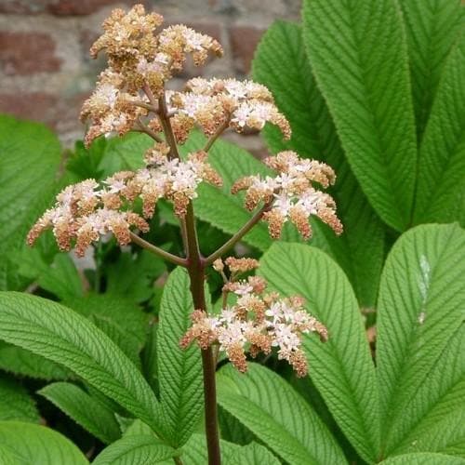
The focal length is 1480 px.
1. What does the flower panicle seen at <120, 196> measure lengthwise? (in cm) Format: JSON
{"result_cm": 16}
